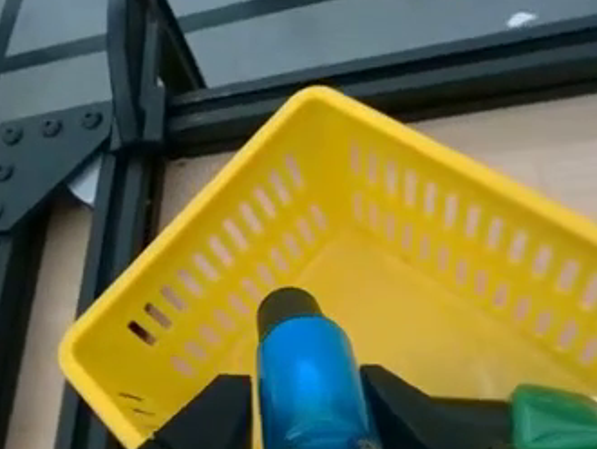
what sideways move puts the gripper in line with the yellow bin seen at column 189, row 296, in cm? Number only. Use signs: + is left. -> +2.9
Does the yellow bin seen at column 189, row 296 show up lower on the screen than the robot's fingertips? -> No.
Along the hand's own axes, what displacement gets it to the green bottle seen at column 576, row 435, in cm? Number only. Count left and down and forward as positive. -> (-7.7, +3.6, +3.6)
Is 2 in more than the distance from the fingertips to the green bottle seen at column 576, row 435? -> No.
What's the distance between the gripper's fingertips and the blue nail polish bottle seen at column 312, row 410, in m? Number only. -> 0.024
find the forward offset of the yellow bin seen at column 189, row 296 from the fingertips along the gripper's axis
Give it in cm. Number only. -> 7.9
